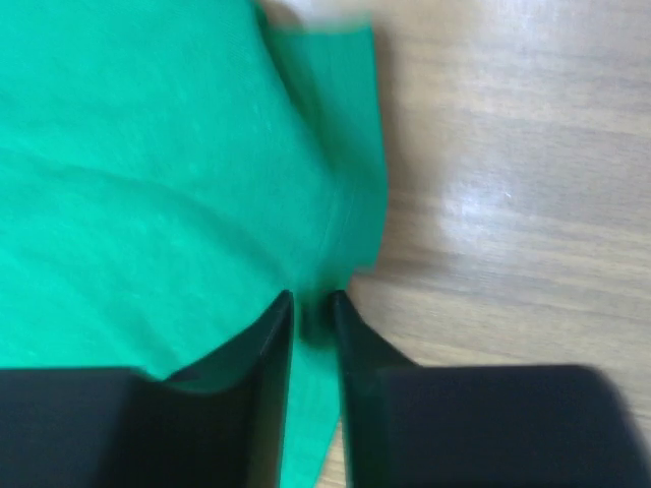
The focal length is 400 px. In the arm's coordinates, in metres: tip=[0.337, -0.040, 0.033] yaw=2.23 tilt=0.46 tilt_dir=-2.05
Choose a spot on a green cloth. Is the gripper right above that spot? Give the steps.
Green cloth: at (193, 173)
Spot straight below the gripper: (320, 278)
Error right in the image ~ -0.051 m
Error up in the image ~ 0.040 m
Image right, in the arm's axes = (cos(yaw), sin(yaw)) = (cos(2.23), sin(2.23)) = (-0.612, 0.790)
Image up, in the arm's axes = (-sin(yaw), cos(yaw)) = (-0.790, -0.612)
Move = error right * image right + error up * image up = -0.051 * (-0.612, 0.790) + 0.040 * (-0.790, -0.612) = (0.000, -0.065) m
New position = tip + move = (0.337, -0.040) + (0.000, -0.065) = (0.337, -0.105) m
Distance to move = sqrt(0.000**2 + (-0.065)**2) = 0.065 m
Lined up (within 0.02 m)? 0.065 >= 0.02, so no
